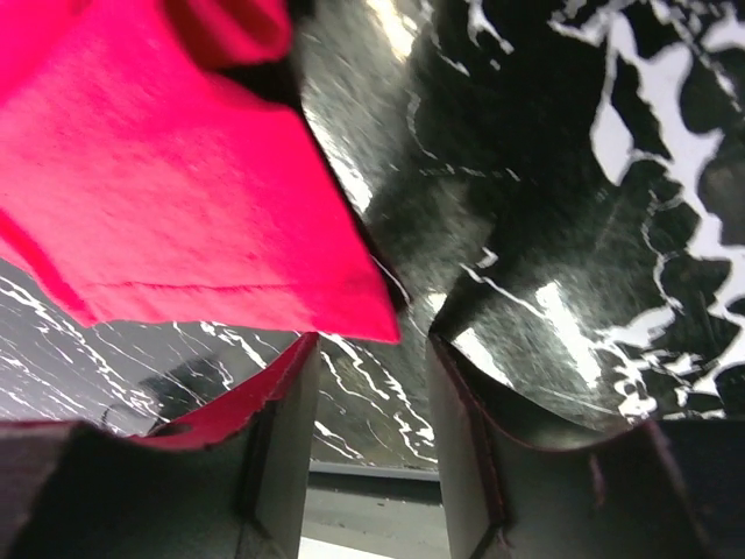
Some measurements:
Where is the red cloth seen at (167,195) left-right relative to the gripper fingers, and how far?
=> Probably 6.3 cm to the left.
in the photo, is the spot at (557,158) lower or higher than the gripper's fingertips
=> The spot at (557,158) is higher in the photo.
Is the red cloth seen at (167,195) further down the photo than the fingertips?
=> No.
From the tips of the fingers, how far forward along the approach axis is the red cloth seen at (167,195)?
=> Around 3.0 cm to go.
